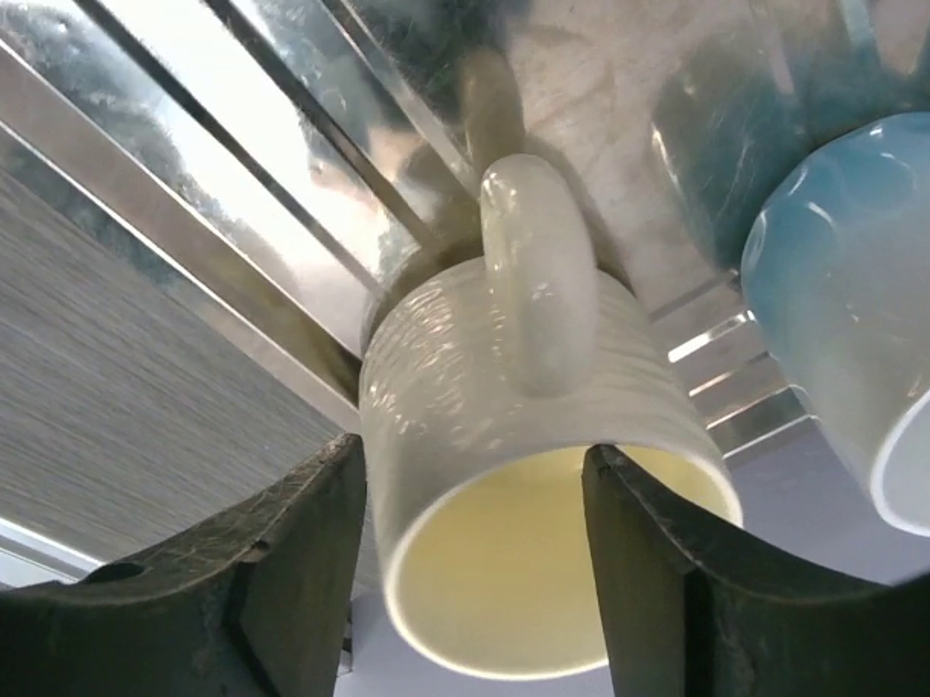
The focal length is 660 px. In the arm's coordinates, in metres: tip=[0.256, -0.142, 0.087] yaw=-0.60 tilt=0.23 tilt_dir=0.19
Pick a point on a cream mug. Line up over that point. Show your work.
Cream mug: at (518, 373)
Spot straight below the gripper: (466, 427)
Gap right in the picture ≈ 0.014 m
Gap up in the picture ≈ 0.006 m
Picture right, in the arm's axes = (cos(yaw), sin(yaw)) = (cos(-0.60), sin(-0.60)) = (0.825, -0.565)
Picture up, in the arm's axes = (-sin(yaw), cos(yaw)) = (0.565, 0.825)
Move = gap right × picture right + gap up × picture up = 0.014 × (0.825, -0.565) + 0.006 × (0.565, 0.825) = (0.015, -0.003) m
Goal = tip + move = (0.256, -0.142) + (0.015, -0.003) = (0.271, -0.145) m
Distance to move = √(0.015² + (-0.003)²) = 0.015 m
Lined up already (within 0.02 m)? 0.015 < 0.02, so yes
